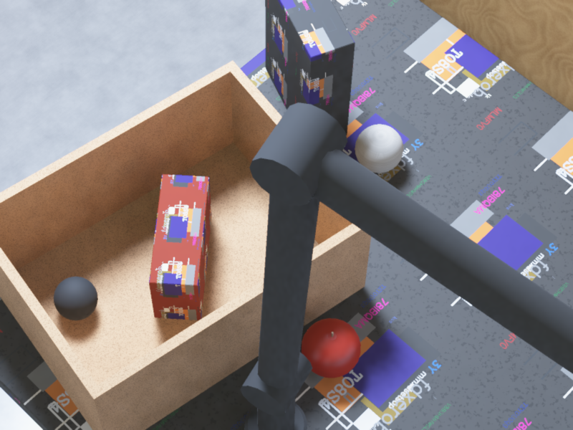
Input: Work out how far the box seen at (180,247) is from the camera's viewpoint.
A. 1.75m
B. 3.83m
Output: A.
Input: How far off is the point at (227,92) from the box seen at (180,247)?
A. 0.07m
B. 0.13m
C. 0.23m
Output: C.
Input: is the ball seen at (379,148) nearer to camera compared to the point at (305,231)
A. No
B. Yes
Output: A.
